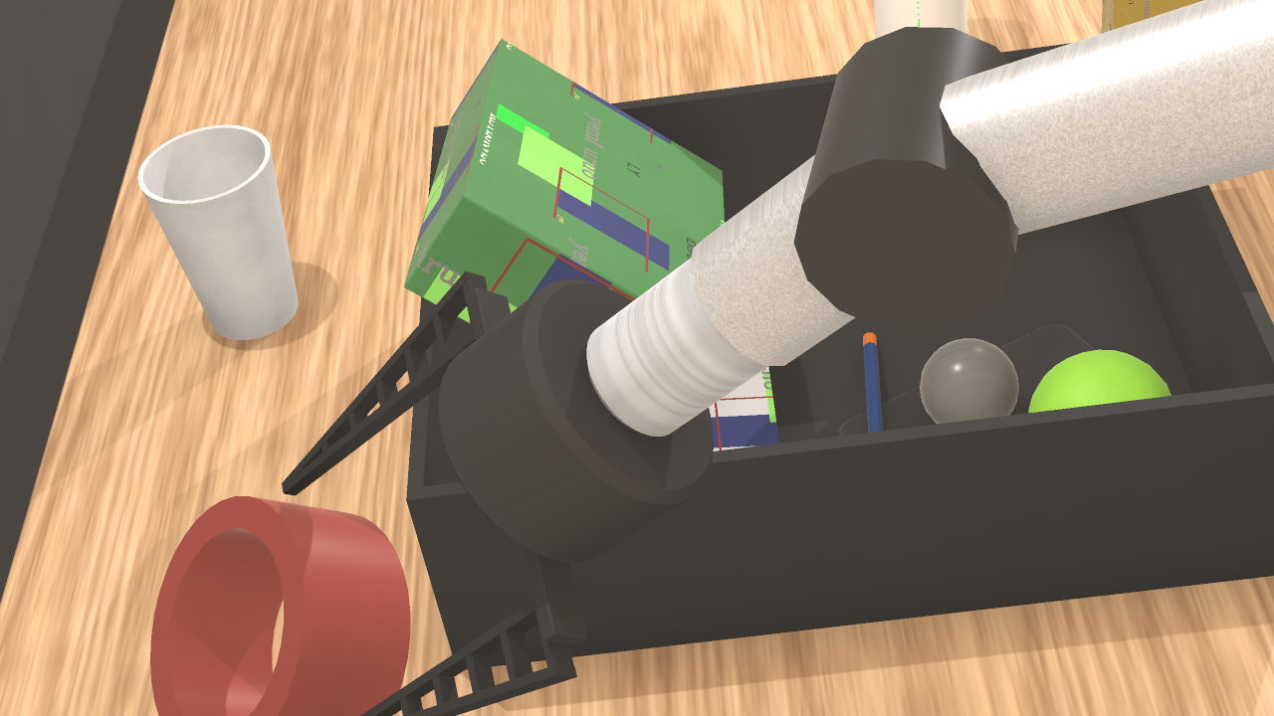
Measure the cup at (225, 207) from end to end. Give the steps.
Physical size ≈ 12.8 cm
Edge pixels: (188, 132), (284, 325)
Size in the image = √((284 − 188)² + (325 − 132)²) = 216 px
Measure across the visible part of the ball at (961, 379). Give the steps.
Physical size ≈ 4.9 cm
Edge pixels: (920, 385), (1016, 373)
Size in the image = √((1016 − 920)² + (385 − 373)²) = 97 px
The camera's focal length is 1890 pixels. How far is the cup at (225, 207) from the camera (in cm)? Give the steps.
Depth = focal length × physical size ÷ size in the image = 1890 × 12.8 ÷ 216 = 112.0 cm
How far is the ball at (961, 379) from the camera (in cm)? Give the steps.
Depth = focal length × physical size ÷ size in the image = 1890 × 4.9 ÷ 97 = 95.5 cm
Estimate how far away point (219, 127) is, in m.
1.12
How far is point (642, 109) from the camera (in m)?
1.06
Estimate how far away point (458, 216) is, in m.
0.86
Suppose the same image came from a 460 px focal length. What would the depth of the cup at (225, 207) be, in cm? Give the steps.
Depth = focal length × physical size ÷ size in the image = 460 × 12.8 ÷ 216 = 27.3 cm
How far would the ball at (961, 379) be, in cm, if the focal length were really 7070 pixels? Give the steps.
Depth = focal length × physical size ÷ size in the image = 7070 × 4.9 ÷ 97 = 357.1 cm
